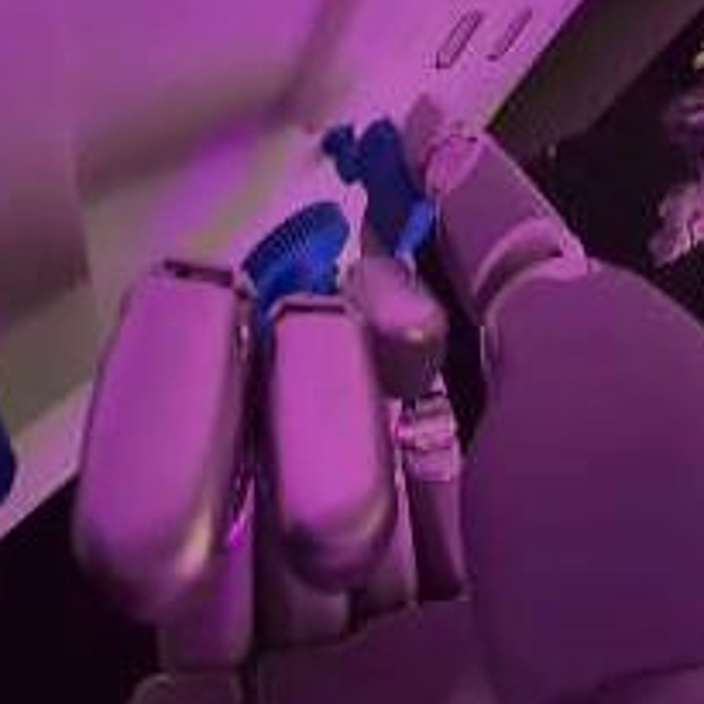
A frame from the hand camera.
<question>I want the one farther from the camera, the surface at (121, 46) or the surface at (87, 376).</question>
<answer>The surface at (87, 376) is further away.</answer>
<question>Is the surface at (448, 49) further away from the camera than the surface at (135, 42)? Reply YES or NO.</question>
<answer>YES</answer>
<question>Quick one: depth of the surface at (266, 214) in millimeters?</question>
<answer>Depth: 172 mm.</answer>
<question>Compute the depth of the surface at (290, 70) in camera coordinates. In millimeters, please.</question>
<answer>Depth: 112 mm.</answer>
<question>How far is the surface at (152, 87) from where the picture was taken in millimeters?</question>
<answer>It's roughly 87 mm from the lens.</answer>
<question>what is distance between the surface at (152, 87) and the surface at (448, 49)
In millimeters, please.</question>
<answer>103 mm</answer>
